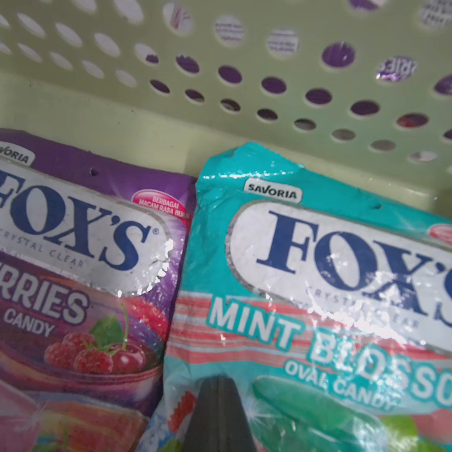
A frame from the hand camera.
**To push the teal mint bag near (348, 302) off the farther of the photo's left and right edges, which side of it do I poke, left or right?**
right

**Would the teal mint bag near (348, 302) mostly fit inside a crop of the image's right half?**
yes

